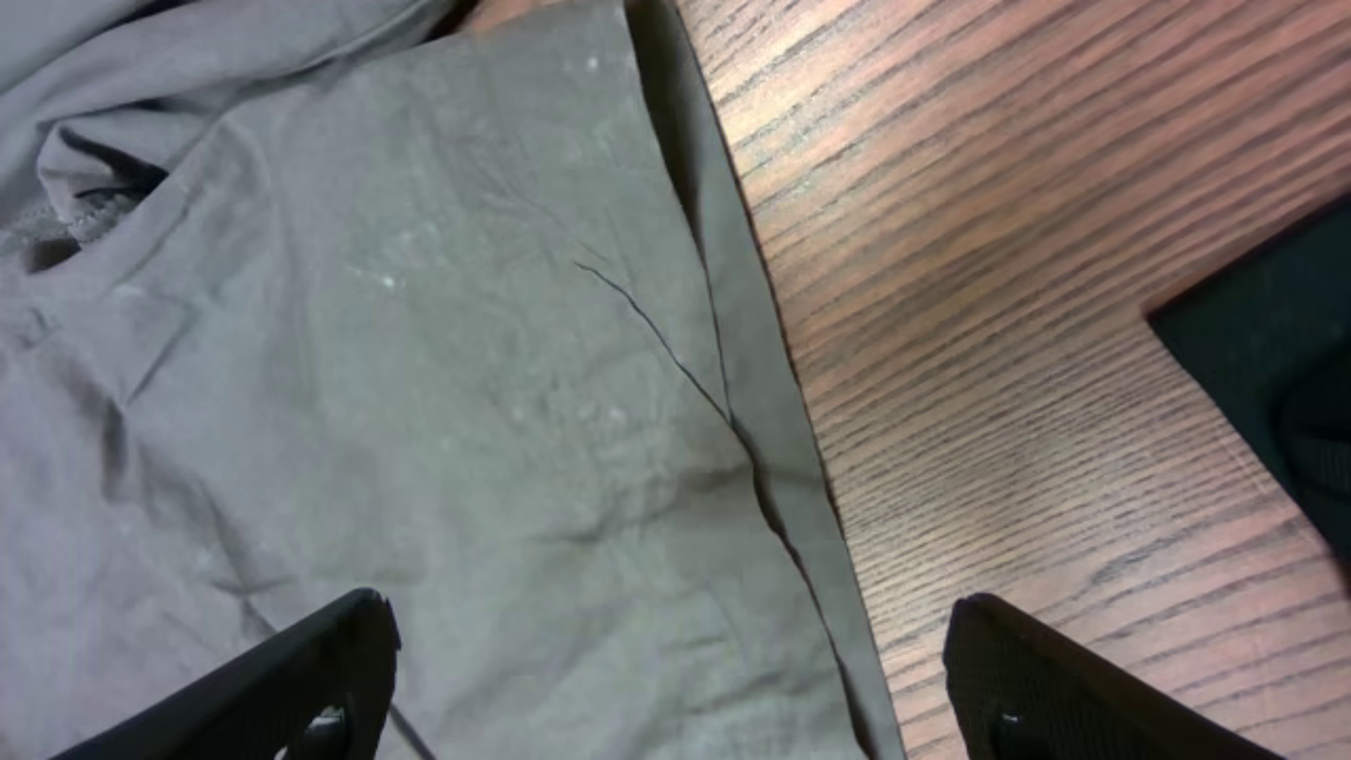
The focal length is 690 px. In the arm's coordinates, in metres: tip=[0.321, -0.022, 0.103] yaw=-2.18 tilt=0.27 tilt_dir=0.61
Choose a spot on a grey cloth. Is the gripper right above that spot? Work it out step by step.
Grey cloth: pixel (395, 370)
Spot straight below the gripper: (769, 374)
Offset right in the image ≈ -0.128 m
Offset up in the image ≈ -0.011 m
Image right, in the arm's axes = (cos(yaw), sin(yaw)) = (cos(-2.18), sin(-2.18)) = (-0.572, -0.820)
Image up, in the arm's axes = (-sin(yaw), cos(yaw)) = (0.820, -0.572)
Move = offset right × image right + offset up × image up = -0.128 × (-0.572, -0.820) + (-0.011) × (0.820, -0.572) = (0.064, 0.111) m
Goal = tip + move = (0.321, -0.022) + (0.064, 0.111) = (0.385, 0.089) m
Length of the move = √(0.064² + 0.111²) = 0.128 m
Lined up (within 0.02 m)? 0.128 ≥ 0.02, so no
